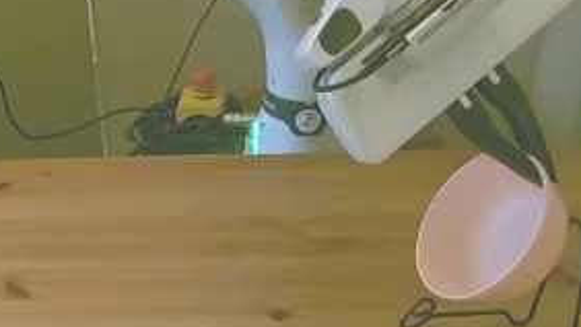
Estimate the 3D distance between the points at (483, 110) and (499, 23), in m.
0.062
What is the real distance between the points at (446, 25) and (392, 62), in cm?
4.6
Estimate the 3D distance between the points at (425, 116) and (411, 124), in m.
0.012
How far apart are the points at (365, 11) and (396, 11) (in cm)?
2.1
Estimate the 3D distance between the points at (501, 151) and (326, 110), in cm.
13.4
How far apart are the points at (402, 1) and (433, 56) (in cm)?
5.2
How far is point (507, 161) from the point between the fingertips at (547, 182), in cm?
3.6
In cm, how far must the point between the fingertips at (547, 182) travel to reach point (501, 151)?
4.8
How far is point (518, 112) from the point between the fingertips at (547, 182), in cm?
6.1
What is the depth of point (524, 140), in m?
0.601
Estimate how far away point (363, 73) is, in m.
0.586
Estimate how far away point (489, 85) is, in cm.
59.6
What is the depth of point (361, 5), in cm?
56.3
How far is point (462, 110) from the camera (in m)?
0.598
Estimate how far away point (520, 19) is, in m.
0.583
